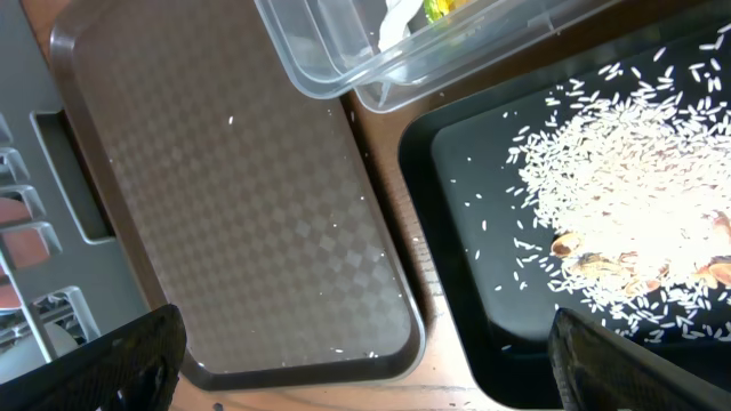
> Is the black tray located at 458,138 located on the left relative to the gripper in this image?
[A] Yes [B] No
[B] No
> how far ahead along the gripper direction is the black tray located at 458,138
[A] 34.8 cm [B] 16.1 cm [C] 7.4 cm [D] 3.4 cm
[B] 16.1 cm
